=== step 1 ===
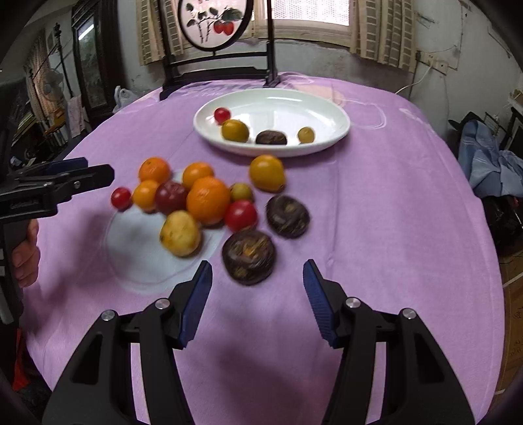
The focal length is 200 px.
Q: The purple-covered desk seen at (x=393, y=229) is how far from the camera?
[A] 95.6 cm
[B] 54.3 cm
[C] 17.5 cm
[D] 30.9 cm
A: C
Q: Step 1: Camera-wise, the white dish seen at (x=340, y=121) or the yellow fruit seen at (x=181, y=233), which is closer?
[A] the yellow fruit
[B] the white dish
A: A
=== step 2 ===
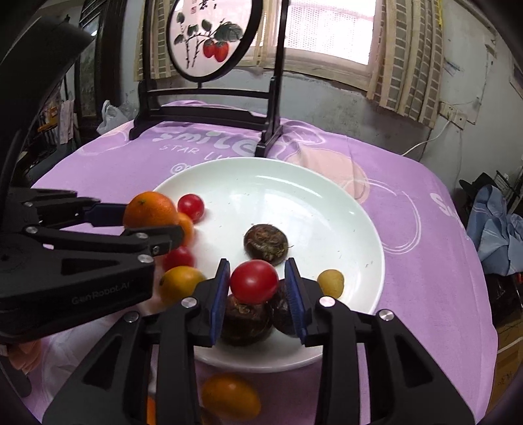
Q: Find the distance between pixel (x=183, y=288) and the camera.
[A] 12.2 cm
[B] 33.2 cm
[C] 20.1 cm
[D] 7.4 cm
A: A
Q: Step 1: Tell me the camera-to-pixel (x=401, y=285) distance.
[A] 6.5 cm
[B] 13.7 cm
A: B
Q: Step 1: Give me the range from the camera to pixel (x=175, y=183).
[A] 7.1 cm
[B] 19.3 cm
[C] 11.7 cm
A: B
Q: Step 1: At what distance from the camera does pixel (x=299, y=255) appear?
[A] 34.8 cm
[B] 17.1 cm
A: B
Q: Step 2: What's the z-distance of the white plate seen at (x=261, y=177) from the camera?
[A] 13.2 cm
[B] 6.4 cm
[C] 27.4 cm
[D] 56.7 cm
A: C
